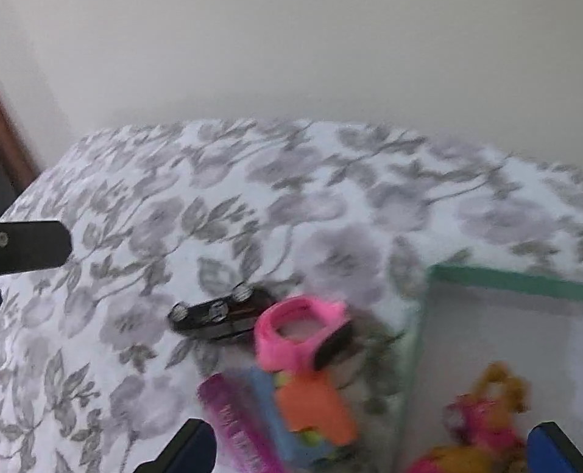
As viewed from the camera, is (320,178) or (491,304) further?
(320,178)

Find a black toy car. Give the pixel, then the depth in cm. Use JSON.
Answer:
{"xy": [219, 313], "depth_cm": 22.0}

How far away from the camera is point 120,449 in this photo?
0.200 metres

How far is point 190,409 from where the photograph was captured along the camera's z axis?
209 millimetres

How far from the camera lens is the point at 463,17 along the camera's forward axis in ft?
0.915

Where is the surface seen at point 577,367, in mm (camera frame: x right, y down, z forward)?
(159, 68, 155)

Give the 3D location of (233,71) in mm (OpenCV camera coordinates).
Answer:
(-85, -222, 467)

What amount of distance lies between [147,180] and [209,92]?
0.166 m

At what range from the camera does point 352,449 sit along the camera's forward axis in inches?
6.55

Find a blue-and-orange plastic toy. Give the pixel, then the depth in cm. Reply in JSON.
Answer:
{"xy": [310, 423], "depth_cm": 16.5}

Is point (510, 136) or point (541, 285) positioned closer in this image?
point (541, 285)

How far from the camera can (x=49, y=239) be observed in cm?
13.1

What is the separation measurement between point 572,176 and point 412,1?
223mm

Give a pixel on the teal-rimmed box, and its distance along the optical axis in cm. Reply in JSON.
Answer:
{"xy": [575, 287], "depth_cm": 16.7}

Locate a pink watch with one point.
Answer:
(301,333)

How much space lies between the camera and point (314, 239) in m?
0.276

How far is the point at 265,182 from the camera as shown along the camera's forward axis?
1.166 ft

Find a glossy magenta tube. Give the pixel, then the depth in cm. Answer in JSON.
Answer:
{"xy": [245, 445], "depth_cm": 17.4}

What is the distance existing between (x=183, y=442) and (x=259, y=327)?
0.110m

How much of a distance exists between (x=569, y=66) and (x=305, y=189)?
26.8cm

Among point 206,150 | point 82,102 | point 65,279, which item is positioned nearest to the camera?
point 65,279

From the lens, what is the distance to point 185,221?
347 millimetres
